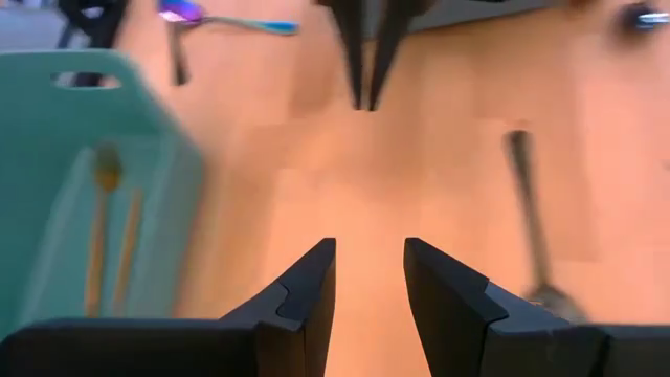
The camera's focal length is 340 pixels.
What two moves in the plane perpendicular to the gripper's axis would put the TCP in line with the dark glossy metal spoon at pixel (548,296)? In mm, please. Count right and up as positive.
[156, -114]
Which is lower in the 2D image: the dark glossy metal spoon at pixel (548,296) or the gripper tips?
the dark glossy metal spoon at pixel (548,296)
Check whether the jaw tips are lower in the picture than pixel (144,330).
no
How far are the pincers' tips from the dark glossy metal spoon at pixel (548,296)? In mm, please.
231
